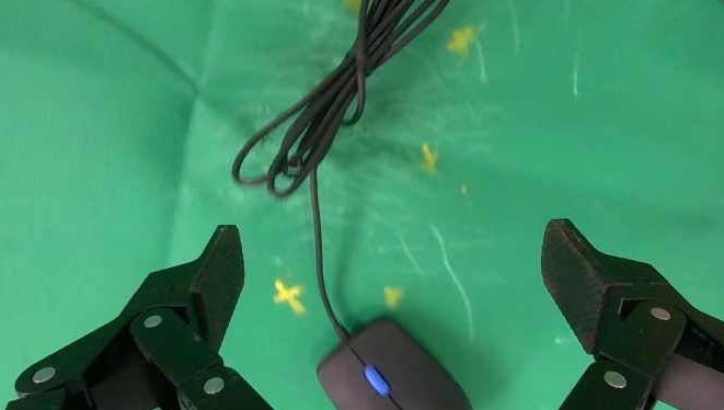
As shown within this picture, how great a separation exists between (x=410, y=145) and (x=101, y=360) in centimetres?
16.8

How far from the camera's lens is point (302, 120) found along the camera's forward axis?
8.10 inches

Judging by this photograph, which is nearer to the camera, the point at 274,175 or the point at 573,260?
the point at 573,260

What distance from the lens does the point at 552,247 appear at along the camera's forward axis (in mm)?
144

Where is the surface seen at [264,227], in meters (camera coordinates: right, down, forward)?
(-0.046, 0.011, 0.224)

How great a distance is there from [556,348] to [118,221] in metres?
0.261

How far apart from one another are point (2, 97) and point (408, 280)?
0.640ft

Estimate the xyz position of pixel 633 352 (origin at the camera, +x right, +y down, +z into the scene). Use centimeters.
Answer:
(5.0, 2.7, 8.7)

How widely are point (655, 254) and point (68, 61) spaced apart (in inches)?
12.94

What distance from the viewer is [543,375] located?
0.305 metres

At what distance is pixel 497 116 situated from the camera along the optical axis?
238mm

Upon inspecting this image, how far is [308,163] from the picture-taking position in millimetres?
211

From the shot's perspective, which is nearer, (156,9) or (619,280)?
(619,280)

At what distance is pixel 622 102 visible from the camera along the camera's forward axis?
255 mm

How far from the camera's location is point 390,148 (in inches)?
8.99

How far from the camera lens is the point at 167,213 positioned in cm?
21.1

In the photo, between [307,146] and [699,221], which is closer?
[307,146]
